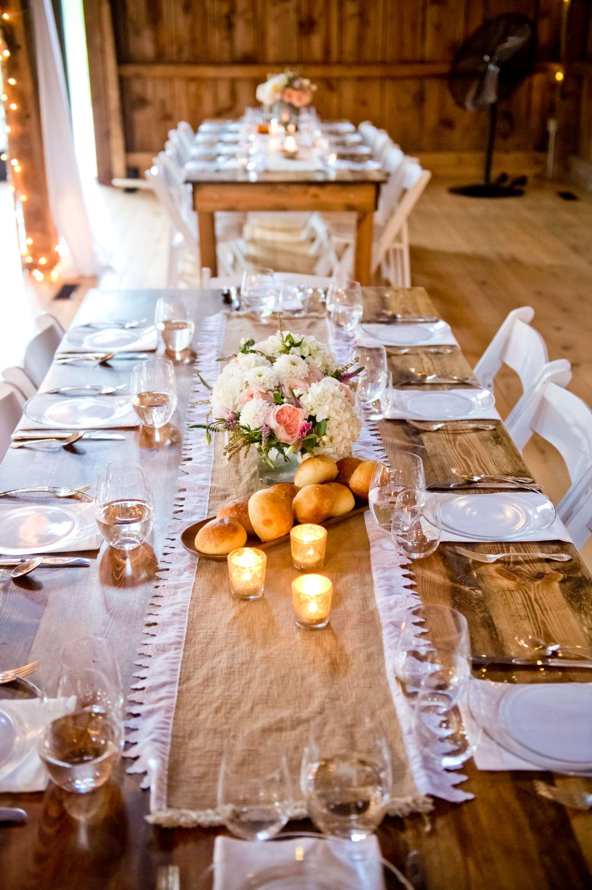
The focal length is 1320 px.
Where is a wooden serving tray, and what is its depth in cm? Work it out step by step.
Pixel: (254, 539)
Endpoints: (184, 546), (368, 508)
Apparent size = sqrt((368 - 184)**2 + (546 - 508)**2) = 188 px
True size ~ 31.9 cm
Distance = focal length * true size / apparent size = 1320 * 31.9 / 188 = 224.0 cm
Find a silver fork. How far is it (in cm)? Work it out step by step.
Pixel: (512, 555)
Endpoints: (457, 552), (571, 557)
Apparent size = sqrt((571 - 457)**2 + (557 - 552)**2) = 114 px
True size ~ 19.1 cm
Distance = focal length * true size / apparent size = 1320 * 19.1 / 114 = 221.2 cm
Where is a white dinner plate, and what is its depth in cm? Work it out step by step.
Pixel: (497, 515)
Endpoints: (440, 514), (555, 515)
Apparent size = sqrt((555 - 440)**2 + (515 - 514)**2) = 115 px
True size ~ 20.1 cm
Distance = focal length * true size / apparent size = 1320 * 20.1 / 115 = 230.7 cm
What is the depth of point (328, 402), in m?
2.286
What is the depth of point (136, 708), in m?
1.899
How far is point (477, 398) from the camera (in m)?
2.814
